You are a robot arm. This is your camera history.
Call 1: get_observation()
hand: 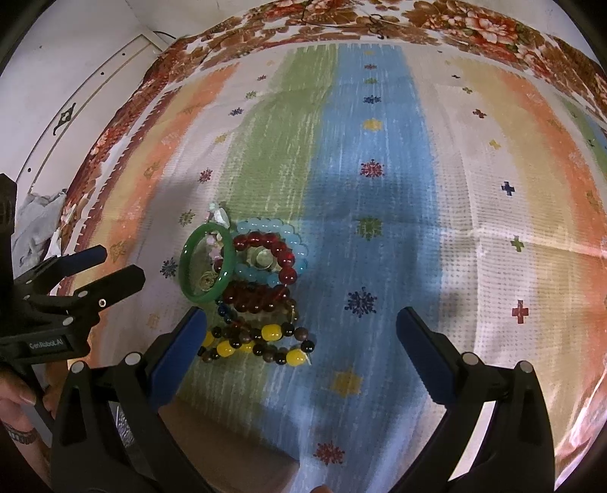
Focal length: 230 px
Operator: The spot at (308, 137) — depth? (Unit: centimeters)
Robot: 23.3cm, roughly.
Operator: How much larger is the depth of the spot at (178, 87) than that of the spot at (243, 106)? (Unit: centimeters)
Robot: Depth difference is 15.5cm.
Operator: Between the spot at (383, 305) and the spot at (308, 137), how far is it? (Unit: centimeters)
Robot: About 18.6cm, straight-line.
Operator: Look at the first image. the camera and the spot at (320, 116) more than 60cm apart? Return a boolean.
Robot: false
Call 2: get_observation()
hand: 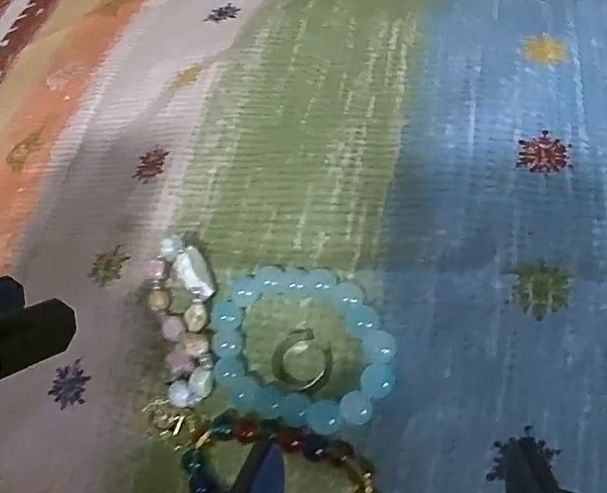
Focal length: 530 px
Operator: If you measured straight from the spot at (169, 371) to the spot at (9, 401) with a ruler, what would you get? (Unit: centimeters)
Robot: Estimated: 10.1cm.
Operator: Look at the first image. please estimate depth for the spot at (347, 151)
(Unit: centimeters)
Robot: The depth is 21.2cm.
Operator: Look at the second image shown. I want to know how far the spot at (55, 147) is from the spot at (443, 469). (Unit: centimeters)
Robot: Somewhere around 29.7cm.
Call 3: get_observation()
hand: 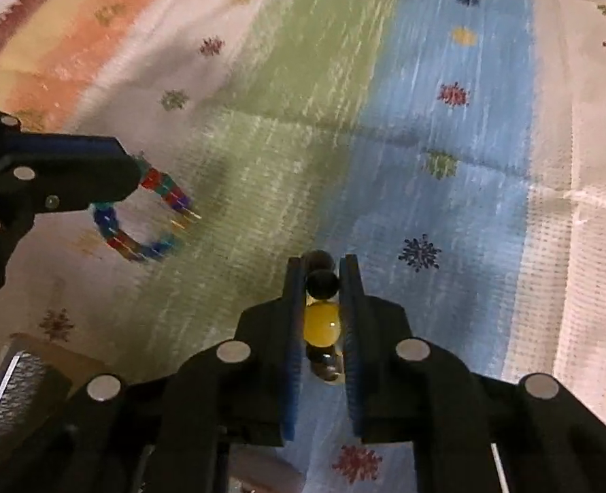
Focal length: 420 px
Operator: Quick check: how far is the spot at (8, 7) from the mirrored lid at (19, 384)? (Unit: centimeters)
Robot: My estimate is 48.9cm.
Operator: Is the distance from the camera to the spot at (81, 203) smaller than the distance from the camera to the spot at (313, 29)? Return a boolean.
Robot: true
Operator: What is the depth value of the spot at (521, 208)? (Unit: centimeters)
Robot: The depth is 22.7cm.
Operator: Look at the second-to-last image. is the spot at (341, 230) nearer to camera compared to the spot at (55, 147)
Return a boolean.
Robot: true
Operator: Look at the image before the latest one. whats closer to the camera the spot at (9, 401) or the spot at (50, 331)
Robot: The spot at (50, 331).
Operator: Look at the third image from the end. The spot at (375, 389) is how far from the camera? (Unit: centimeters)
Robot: 13.1cm or so.
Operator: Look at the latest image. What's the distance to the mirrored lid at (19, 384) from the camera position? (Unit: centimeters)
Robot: 15.9cm, roughly.
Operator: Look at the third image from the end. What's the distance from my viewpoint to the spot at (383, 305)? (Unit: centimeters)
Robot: I'd say 15.4cm.
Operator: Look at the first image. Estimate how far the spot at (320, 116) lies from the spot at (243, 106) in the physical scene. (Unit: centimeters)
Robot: Close to 13.2cm.
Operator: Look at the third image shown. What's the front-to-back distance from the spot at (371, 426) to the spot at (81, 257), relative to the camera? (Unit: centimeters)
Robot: Estimated 16.8cm.
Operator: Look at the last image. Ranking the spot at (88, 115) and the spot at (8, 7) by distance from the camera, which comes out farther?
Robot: The spot at (8, 7) is further.
